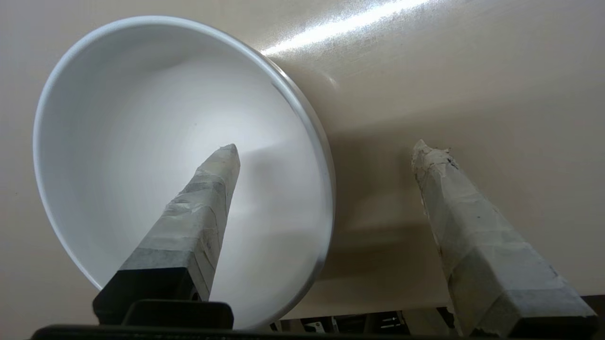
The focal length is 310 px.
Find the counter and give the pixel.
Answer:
(472, 70)

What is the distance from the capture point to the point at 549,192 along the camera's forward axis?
144 millimetres

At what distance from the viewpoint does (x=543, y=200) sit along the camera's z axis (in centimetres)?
14.5

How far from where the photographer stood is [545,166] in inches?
5.52

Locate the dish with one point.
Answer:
[141,141]

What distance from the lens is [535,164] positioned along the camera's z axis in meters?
0.140

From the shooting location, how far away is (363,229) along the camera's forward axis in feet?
0.583

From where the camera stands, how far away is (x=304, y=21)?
0.160m

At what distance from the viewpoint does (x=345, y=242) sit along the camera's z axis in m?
0.178
